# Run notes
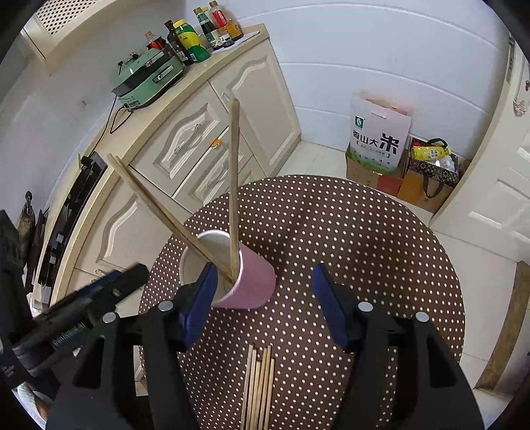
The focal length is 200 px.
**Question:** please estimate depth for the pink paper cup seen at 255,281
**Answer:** roughly 20.9 cm

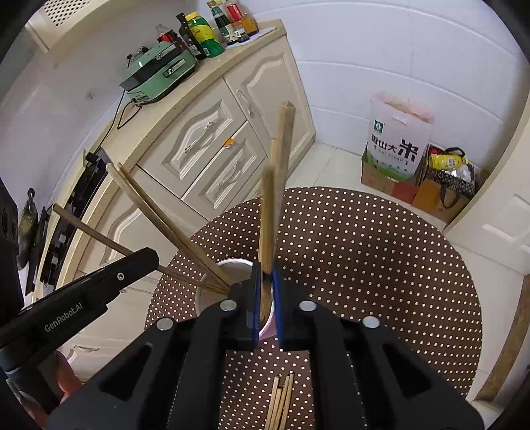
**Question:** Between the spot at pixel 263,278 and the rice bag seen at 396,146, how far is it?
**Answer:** roughly 79.9 cm

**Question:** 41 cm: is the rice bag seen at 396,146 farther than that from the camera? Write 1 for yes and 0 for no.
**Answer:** 1

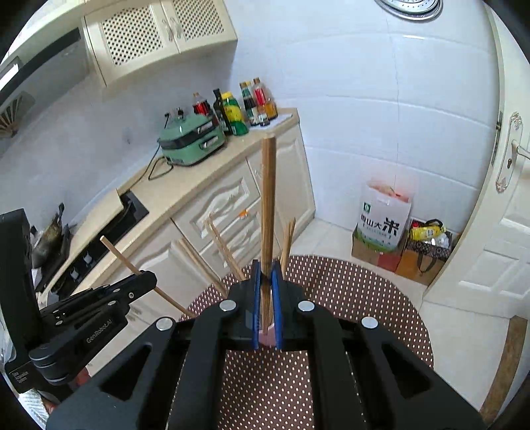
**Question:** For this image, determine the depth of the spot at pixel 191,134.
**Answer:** roughly 75.1 cm

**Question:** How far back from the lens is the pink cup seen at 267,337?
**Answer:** roughly 28.6 cm

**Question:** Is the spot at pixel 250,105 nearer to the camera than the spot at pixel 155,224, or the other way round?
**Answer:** the spot at pixel 155,224

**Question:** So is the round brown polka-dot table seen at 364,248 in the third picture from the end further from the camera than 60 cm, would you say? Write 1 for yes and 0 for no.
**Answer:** 0

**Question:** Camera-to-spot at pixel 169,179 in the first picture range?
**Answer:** roughly 64.7 cm

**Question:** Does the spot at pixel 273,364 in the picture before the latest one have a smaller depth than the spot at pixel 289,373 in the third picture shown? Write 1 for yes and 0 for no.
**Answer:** 1

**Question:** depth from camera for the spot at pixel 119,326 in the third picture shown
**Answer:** roughly 9.2 cm

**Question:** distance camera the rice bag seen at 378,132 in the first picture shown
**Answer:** roughly 66.5 cm

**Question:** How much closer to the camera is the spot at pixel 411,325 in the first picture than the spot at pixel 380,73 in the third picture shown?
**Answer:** 49.3 cm

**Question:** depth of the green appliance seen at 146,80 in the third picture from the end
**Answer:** roughly 50.6 cm

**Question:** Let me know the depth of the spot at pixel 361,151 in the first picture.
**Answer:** roughly 81.0 cm

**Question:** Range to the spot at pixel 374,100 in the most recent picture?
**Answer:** roughly 65.2 cm

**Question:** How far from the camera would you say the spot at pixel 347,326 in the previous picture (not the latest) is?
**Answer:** roughly 6.8 cm

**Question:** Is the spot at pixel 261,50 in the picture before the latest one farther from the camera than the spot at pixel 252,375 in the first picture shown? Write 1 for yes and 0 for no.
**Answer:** 1

